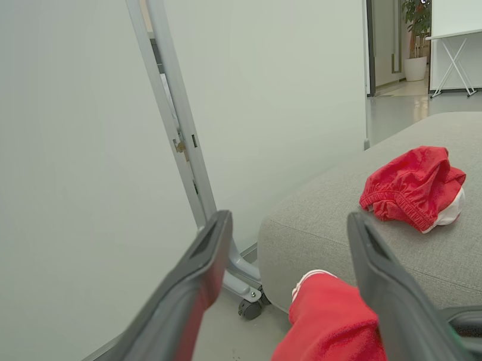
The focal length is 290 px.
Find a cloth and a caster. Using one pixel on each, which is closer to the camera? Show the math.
Cloth: at (414, 195), depth ≈ 43.7 cm
Caster: at (250, 308), depth ≈ 80.3 cm
Comparison: 43.7 < 80.3
Closer to the camera: cloth
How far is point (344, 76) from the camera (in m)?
1.235
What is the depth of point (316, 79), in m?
1.107
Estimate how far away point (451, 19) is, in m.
3.146
